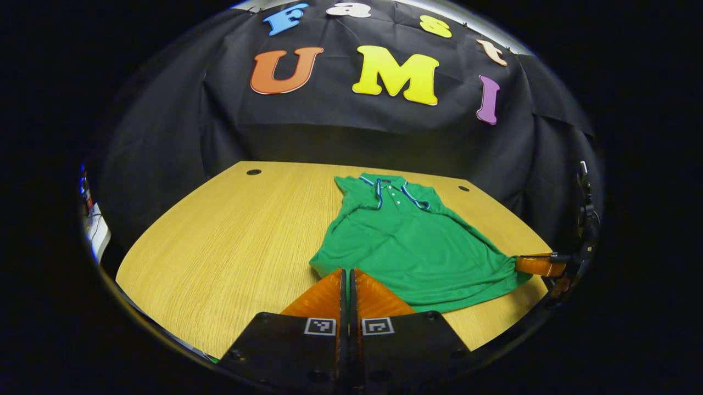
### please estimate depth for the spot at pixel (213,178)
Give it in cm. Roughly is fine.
46 cm

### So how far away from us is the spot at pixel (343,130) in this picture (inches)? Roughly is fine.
24 in

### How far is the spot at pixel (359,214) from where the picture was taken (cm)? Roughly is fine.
36 cm

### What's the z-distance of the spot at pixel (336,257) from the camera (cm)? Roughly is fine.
25 cm

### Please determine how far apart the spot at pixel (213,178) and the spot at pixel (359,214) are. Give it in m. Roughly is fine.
0.51 m

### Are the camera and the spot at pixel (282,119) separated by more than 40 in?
no

